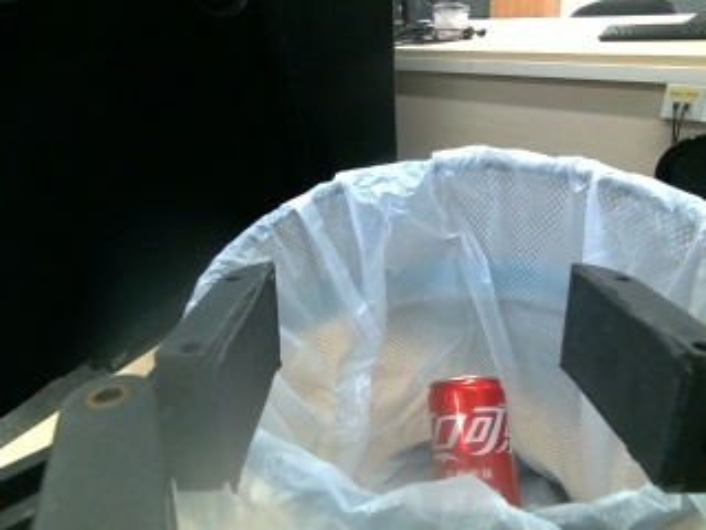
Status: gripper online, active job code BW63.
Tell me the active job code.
The active job code is BW63.

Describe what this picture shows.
A black gripper is open over a mesh bin lined with a translucent white plastic bag, with a red drink can inside and a desk in the background.

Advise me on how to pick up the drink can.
Lower the open jaws around the can's sides and close them gently so it isn't crushed and the bag isn't snagged.

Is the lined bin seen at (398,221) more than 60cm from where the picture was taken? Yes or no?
No

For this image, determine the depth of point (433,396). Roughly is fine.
Its depth is about 36cm.

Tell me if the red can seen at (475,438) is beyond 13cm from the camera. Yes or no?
Yes

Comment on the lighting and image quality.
The image is a little soft and grainy, with the bin area well lit and the left side very dark.

